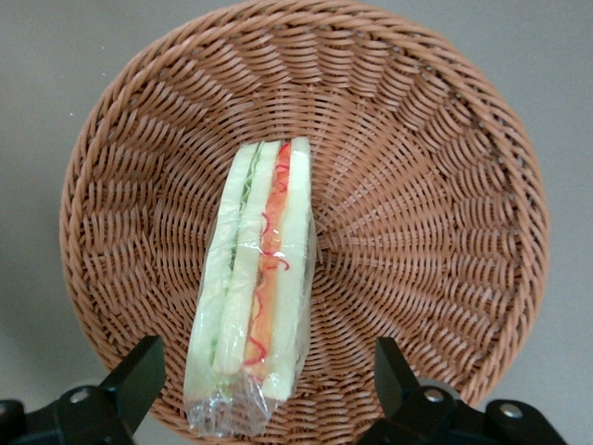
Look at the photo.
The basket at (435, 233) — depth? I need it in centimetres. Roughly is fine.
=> about 24 centimetres
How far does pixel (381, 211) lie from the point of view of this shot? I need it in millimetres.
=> about 244 millimetres
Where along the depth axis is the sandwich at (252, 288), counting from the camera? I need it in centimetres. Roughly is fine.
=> about 17 centimetres
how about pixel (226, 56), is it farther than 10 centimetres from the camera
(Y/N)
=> Y
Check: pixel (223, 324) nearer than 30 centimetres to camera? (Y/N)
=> Y
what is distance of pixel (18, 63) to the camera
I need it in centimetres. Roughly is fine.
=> about 26 centimetres
